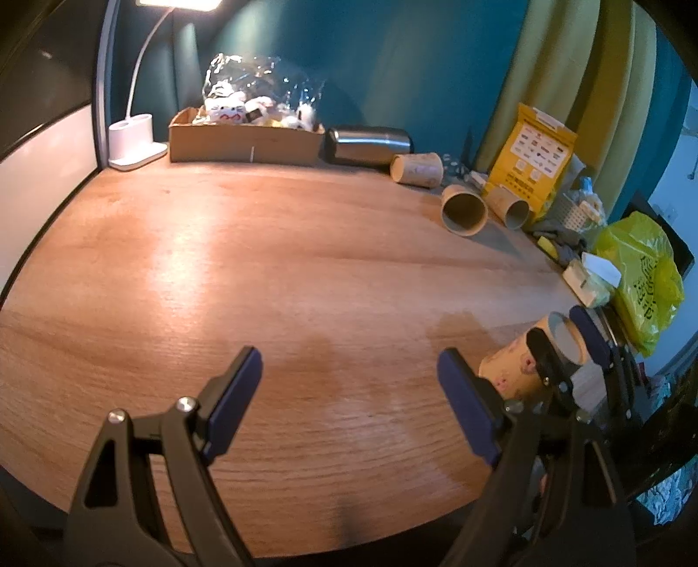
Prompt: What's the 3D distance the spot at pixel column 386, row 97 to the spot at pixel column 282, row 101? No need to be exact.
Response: approx. 22 cm

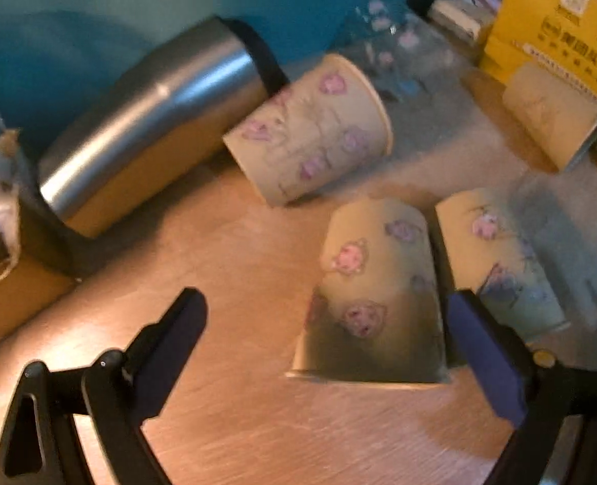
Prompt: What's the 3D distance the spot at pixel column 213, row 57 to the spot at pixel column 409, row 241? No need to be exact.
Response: approx. 14 cm

